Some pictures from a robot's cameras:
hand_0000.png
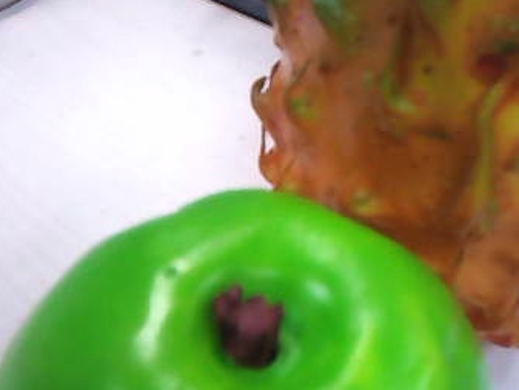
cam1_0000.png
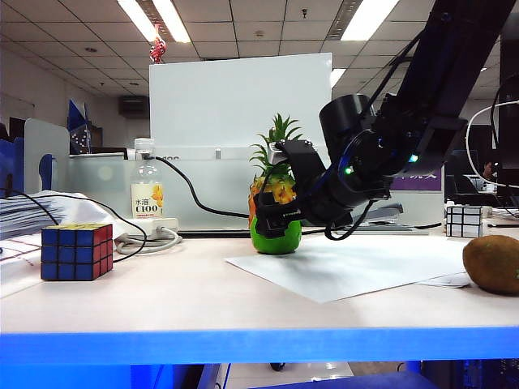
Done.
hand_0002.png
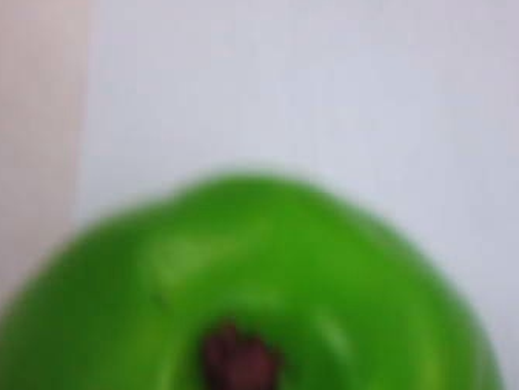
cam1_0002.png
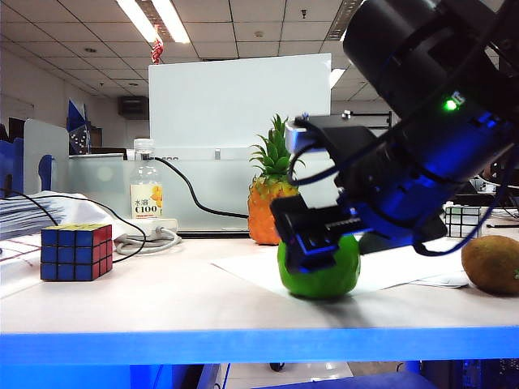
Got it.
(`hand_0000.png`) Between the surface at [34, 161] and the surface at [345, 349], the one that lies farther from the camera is the surface at [34, 161].
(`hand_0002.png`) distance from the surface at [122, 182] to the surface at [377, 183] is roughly 6 cm
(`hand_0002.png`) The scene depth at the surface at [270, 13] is 19 cm.
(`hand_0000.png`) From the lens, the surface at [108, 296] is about 9 cm away.
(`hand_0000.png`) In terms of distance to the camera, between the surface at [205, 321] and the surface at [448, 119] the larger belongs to the surface at [448, 119].
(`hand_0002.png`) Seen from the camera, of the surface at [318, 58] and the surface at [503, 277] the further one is the surface at [318, 58].
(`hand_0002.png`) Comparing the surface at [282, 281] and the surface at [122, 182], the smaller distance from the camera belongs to the surface at [282, 281].
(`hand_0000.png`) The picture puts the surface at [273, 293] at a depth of 9 cm.
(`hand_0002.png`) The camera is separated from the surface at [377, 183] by 17 cm.
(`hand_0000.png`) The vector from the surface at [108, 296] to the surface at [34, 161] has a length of 13 cm.
